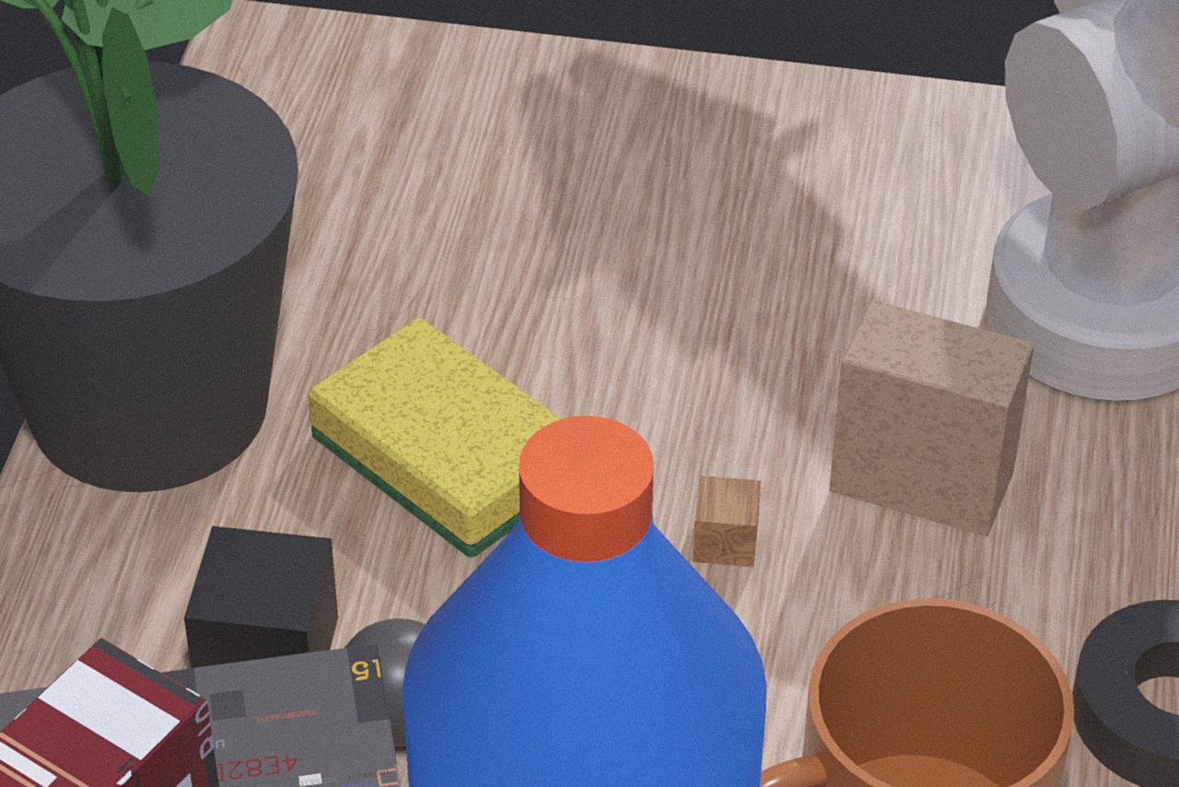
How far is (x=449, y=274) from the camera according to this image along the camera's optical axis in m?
1.138

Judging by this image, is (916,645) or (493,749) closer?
(493,749)

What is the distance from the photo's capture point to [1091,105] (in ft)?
3.286

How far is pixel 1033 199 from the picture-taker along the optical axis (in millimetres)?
1171

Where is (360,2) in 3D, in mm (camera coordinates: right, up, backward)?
(-221, 377, -2781)

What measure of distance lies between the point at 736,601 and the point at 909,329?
0.114 meters

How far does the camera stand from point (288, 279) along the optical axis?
44.70 inches

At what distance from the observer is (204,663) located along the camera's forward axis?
0.975 meters

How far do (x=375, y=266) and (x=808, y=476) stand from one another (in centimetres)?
20.0

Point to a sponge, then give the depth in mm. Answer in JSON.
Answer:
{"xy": [431, 432], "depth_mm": 1042}

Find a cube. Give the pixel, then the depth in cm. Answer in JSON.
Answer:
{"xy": [261, 597], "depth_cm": 96.5}

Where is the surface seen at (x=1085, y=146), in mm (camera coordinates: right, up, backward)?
(175, 87, -1014)

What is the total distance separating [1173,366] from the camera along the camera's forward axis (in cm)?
107.9

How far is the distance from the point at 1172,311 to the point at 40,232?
41.6 cm

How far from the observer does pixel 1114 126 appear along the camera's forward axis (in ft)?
3.257

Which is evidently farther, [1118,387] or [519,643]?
[1118,387]

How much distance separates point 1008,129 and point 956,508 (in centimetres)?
22.8

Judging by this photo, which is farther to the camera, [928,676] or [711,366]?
[711,366]

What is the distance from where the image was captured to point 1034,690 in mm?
912
